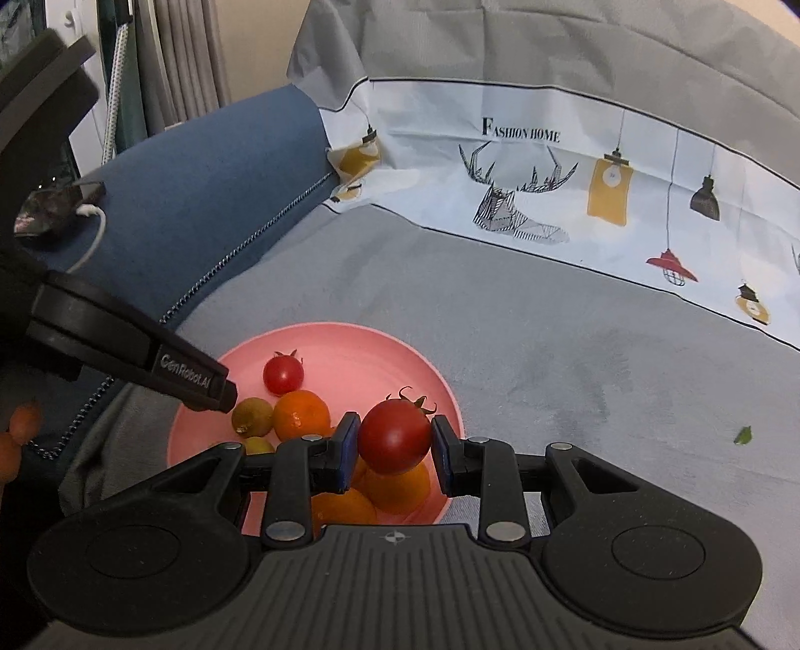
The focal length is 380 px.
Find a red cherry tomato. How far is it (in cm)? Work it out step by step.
Location: (284, 373)
Edges: (263, 379), (302, 365)
Apparent span = √((302 − 263)² + (379 − 365)²) = 41 px
Physical span ≈ 3.1 cm
Distance from the camera = focal length × physical span ÷ apparent span = 380 × 3.1 ÷ 41 = 28.7 cm
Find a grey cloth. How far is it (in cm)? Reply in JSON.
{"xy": [545, 350], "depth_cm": 31.1}
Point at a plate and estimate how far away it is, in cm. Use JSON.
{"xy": [354, 366], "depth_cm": 28.6}
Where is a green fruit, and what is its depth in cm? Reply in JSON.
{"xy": [251, 418], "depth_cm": 23.7}
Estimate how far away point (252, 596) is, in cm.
4.0
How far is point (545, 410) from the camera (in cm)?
26.7
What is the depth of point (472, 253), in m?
0.411
